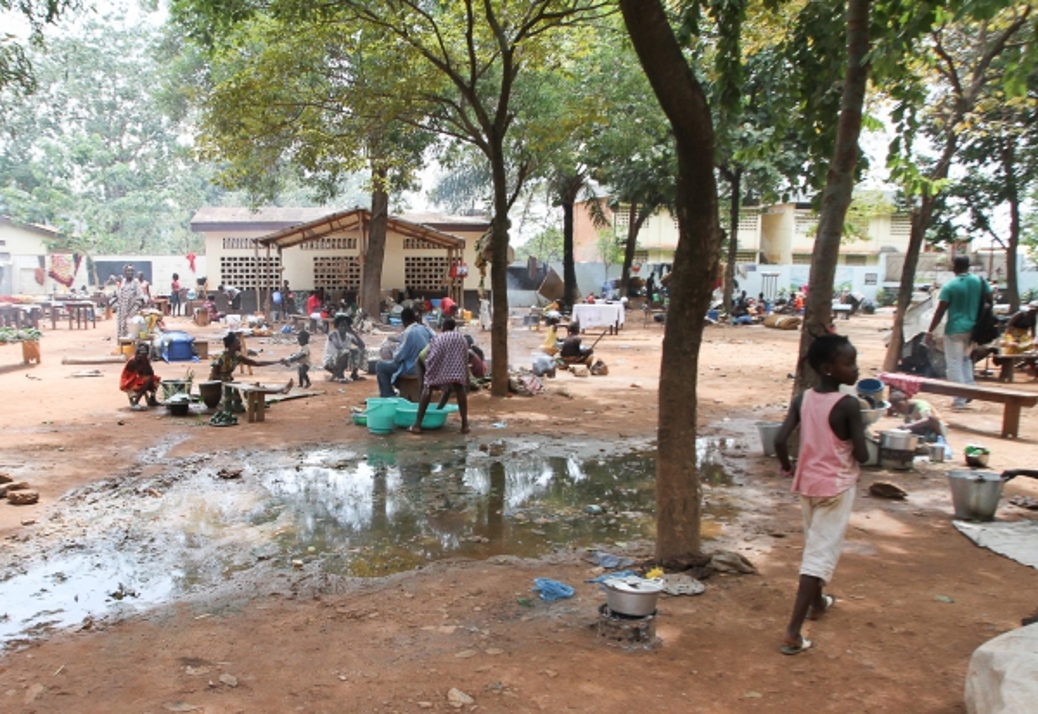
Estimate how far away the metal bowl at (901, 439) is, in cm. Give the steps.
Endpoints: (880, 438), (917, 441)
Actual size ≈ 35.9 cm
Size in pixels = sqrt((917 - 880)^2 + (441 - 438)^2) = 37 px
Focal length ≈ 820 px
Depth = focal length * actual size / size in pixels = 820 * 35.9 / 37 = 795.6 cm
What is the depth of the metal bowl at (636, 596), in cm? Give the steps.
Endpoints: (603, 584), (663, 584)
Actual size ≈ 29.8 cm
Size in pixels = 663 - 603 = 60 px
Depth = focal length * actual size / size in pixels = 820 * 29.8 / 60 = 407.3 cm
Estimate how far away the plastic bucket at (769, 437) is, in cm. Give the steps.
Endpoints: (768, 421), (768, 456)
Actual size ≈ 35.3 cm
Size in pixels = 456 - 421 = 35 px
Depth = focal length * actual size / size in pixels = 820 * 35.3 / 35 = 827.0 cm
